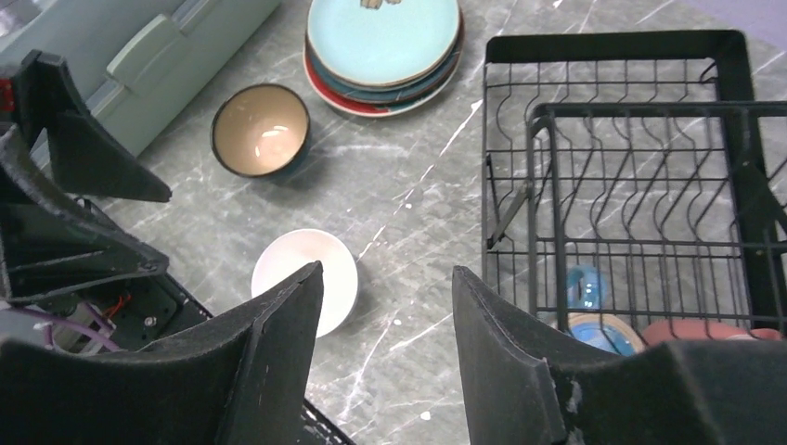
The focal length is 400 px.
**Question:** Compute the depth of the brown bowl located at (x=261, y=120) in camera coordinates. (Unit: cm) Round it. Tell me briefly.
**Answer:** Maybe 52 centimetres.

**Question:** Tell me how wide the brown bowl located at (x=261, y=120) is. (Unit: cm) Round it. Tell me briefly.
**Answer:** Just about 12 centimetres.

